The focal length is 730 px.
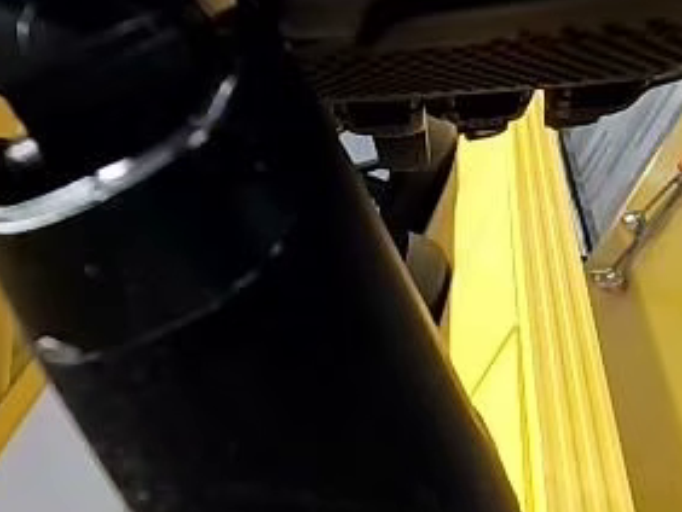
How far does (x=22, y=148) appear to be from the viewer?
63 millimetres

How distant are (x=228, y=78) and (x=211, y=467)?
0.034m

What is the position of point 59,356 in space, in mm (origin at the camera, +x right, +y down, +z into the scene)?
(-24, 9, 65)

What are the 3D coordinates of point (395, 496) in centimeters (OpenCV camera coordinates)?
(0.5, 2.4, 7.0)

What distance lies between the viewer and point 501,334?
0.430m

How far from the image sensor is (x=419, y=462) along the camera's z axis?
0.233 feet

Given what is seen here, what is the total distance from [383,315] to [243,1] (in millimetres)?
30

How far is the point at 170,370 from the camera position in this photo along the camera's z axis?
62 millimetres

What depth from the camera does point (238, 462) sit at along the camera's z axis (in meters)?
0.065

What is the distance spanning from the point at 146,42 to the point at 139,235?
1.5 centimetres

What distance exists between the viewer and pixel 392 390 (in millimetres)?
69

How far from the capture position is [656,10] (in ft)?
0.197

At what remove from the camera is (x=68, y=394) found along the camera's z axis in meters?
0.067

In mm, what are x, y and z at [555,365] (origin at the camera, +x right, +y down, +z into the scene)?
(121, 62, 399)

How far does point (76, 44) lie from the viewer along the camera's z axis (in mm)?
55

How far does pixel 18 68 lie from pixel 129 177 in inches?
0.46
